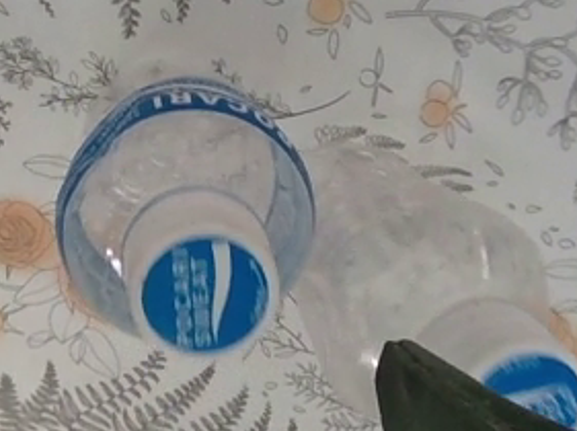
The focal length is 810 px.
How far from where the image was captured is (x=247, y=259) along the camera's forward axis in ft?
0.503

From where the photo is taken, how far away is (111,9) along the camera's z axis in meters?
0.288

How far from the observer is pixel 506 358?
0.166 metres

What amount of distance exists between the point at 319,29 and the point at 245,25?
0.027 m

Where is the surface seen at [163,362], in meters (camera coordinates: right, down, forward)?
(-0.052, 0.060, 0.326)

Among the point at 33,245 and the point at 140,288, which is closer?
the point at 140,288

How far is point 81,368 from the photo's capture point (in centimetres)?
32.0

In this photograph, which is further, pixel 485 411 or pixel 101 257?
pixel 101 257

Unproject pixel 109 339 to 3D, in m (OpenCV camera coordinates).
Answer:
(-0.072, 0.050, 0.319)

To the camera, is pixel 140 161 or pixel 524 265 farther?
pixel 524 265

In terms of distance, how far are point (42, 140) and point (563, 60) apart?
0.652 ft

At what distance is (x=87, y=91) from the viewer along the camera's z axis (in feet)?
0.963

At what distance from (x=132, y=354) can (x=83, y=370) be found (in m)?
0.021

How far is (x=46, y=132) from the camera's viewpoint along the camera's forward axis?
294mm

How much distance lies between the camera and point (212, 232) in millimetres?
152

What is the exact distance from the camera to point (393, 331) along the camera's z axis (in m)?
0.198

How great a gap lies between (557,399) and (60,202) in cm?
12.1

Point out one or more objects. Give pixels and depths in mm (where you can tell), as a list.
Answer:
- blue-label bottle (109, 200): 180 mm
- round white cap (206, 288): 153 mm
- plain bottle (407, 251)
